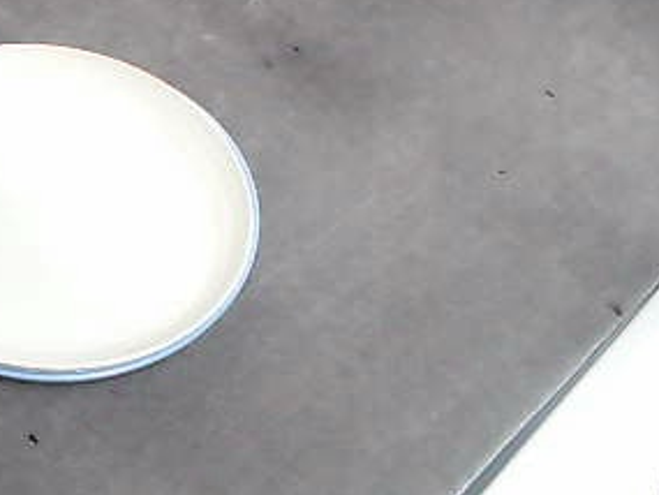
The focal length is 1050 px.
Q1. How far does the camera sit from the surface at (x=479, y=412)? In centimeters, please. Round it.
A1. 53 centimeters

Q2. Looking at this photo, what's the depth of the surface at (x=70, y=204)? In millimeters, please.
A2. 537 millimeters

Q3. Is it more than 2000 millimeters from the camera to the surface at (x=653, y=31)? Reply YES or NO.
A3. NO

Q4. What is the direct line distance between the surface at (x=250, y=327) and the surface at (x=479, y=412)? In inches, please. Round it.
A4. 5 inches

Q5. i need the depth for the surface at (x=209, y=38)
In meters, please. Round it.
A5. 0.64 meters

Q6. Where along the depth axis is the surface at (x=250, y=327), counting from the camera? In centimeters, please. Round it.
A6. 53 centimeters

